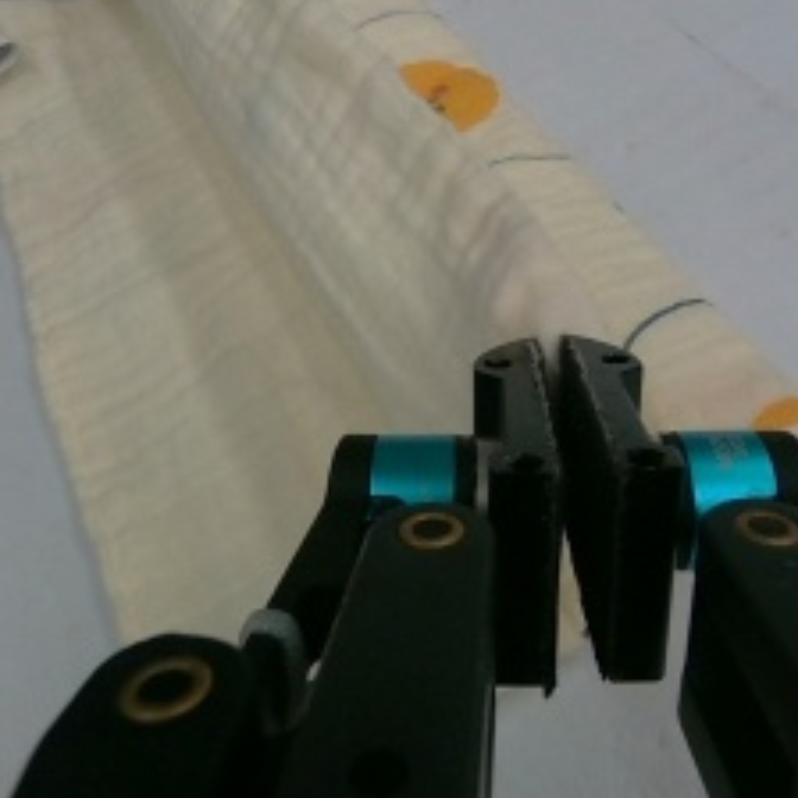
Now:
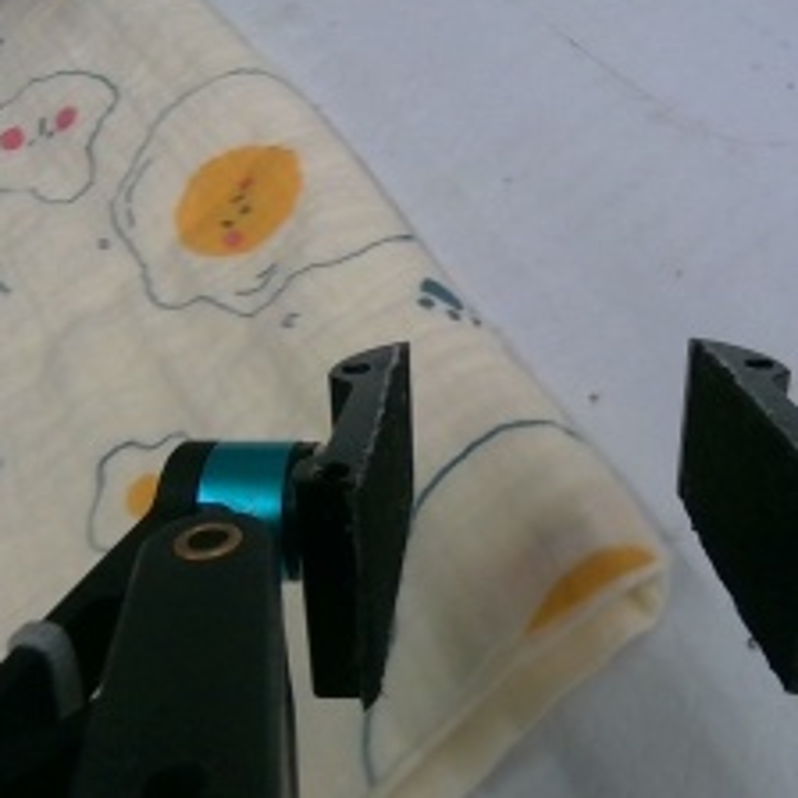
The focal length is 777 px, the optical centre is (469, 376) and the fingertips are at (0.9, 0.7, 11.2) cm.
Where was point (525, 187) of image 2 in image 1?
[647, 152]
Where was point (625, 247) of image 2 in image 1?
[737, 209]
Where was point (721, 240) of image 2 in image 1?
out of view
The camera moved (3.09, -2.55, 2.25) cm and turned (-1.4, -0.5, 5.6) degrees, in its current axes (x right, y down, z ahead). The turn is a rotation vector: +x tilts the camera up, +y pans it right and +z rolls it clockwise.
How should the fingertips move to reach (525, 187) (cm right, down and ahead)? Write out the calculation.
Match in image 1: (647, 152)
Lens distortion: small
Without the rotation = (647, 152) rotated by (1.4, 0.5, -5.6) degrees = (632, 114)
Parallax in x = 632 - 525 = 107 px
Pixels from centre = 632 - 469 = 163 px
Depth = (focal length * move right - pixels from centre * move ahead) / parallax = (777 * 3.09 - 163 * 2.25) / 107 = (2400.93 - 366.75) / 107 = 2034.18 / 107 = 19.0 cm
Right of the camera = (x - centre x) * depth / focal length = (525 - 469) * 19.0 / 777 = 1.4 cm
Down from the camera = (y - centre y) * depth / focal length = (187 - 376) * 19.0 / 777 = -4.6 cm
From the fingertips = (right, down, depth) - fingertips = (1.4, -4.6, 19.0) - (0.9, 0.7, 11.2) = (0.5, -5.3, 7.8) cm
Is that point where the fingertips would close? no
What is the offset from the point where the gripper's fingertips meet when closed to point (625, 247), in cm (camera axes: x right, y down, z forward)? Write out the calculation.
Match in image 1: (737, 209)
Lens distortion: small
Without the rotation = (737, 209) rotated by (1.4, 0.5, -5.6) degrees = (728, 163)
Parallax in x = 728 - 625 = 103 px
Pixels from centre = 728 - 469 = 259 px
Depth = (focal length * move right - pixels from centre * move ahead) / parallax = (777 * 3.09 - 259 * 2.25) / 103 = (2400.93 - 582.75) / 103 = 1818.18 / 103 = 17.7 cm
Right of the camera = (x - centre x) * depth / focal length = (625 - 469) * 17.7 / 777 = 3.6 cm
Down from the camera = (y - centre y) * depth / focal length = (247 - 376) * 17.7 / 777 = -2.9 cm
From the fingertips = (right, down, depth) - fingertips = (3.6, -2.9, 17.7) - (0.9, 0.7, 11.2) = (2.7, -3.6, 6.5) cm
Is that point where the fingertips would close? no
